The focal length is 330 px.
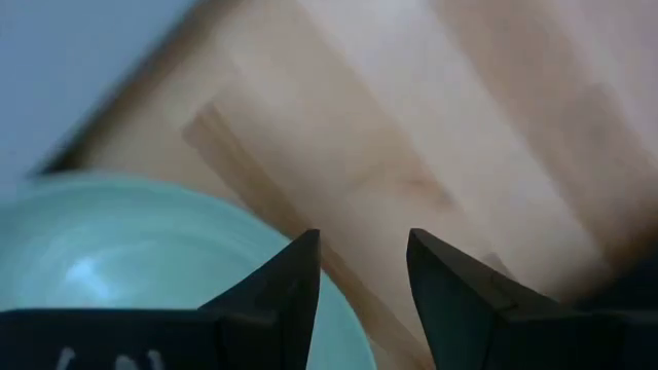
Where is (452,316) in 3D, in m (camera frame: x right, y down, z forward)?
(0.026, 0.028, 0.072)

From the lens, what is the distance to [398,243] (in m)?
0.19

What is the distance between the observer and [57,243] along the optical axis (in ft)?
0.62

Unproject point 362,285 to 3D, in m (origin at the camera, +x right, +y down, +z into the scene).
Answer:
(0.017, 0.058, 0.196)

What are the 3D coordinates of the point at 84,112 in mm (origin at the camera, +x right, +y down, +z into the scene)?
(-117, -35, 155)

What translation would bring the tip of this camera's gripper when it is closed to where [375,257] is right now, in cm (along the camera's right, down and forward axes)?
(1.4, 2.2, 8.1)

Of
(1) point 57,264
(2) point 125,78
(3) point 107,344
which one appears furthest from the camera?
(1) point 57,264

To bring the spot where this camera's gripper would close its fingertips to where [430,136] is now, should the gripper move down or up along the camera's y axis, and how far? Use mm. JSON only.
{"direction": "up", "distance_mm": 44}

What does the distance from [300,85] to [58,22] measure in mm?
124

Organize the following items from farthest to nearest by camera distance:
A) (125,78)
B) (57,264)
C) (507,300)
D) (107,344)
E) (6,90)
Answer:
(57,264)
(6,90)
(125,78)
(507,300)
(107,344)

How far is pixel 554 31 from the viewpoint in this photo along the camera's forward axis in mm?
155

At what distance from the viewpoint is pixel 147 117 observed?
17.6 centimetres

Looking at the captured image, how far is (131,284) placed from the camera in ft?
0.67

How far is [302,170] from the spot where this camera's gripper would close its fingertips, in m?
0.08

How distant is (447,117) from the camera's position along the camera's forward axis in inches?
6.62

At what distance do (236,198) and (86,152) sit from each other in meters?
0.09

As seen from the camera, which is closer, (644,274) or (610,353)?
(610,353)

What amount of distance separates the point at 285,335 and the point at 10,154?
192 millimetres

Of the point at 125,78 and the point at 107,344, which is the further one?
the point at 125,78

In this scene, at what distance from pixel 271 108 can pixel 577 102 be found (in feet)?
0.50

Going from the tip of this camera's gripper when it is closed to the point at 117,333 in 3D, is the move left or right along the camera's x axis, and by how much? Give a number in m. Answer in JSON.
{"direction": "left", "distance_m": 0.033}

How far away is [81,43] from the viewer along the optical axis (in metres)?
0.17

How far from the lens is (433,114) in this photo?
0.17m

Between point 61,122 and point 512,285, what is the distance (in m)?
0.20

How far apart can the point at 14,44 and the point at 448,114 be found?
0.731 ft

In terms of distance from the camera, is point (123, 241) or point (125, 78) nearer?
point (125, 78)

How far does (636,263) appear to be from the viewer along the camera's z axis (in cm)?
18.2
